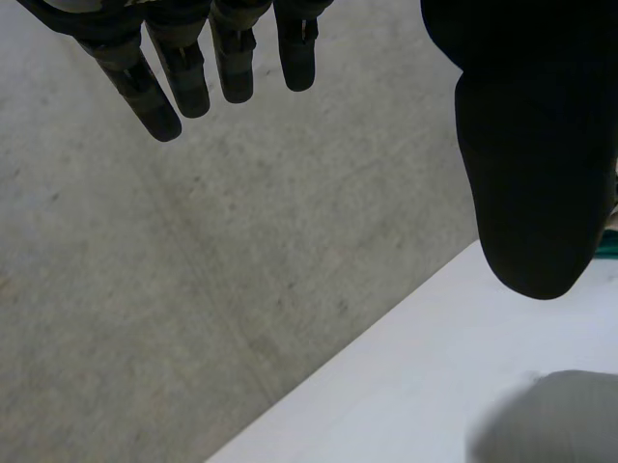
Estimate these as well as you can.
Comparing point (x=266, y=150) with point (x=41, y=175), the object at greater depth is point (x=266, y=150).
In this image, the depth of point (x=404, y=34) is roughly nine hundred six millimetres.
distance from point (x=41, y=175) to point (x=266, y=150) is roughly three hundred eighty-four millimetres
